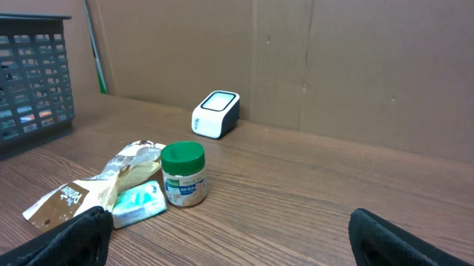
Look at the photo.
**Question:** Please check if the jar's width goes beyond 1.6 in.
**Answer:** Yes

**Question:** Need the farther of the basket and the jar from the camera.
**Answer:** the basket

